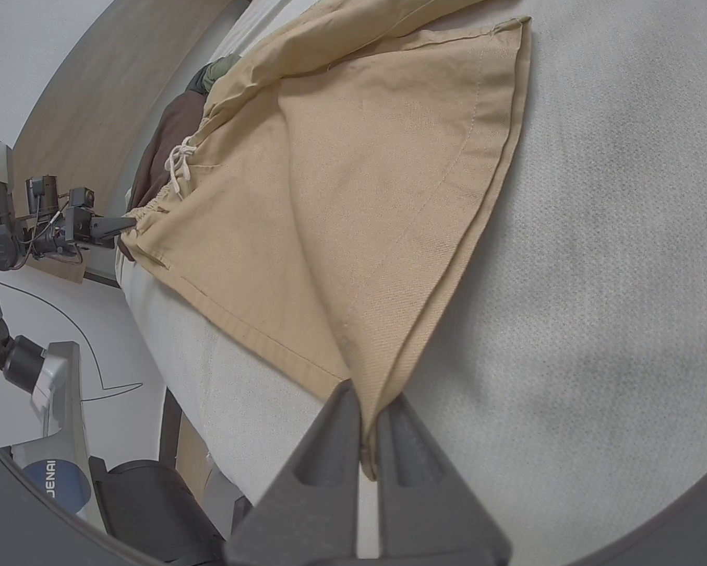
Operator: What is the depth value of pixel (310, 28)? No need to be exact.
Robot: 17 centimetres
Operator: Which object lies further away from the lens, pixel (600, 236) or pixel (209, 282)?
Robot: pixel (209, 282)
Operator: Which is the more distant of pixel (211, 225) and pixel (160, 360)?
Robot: pixel (160, 360)
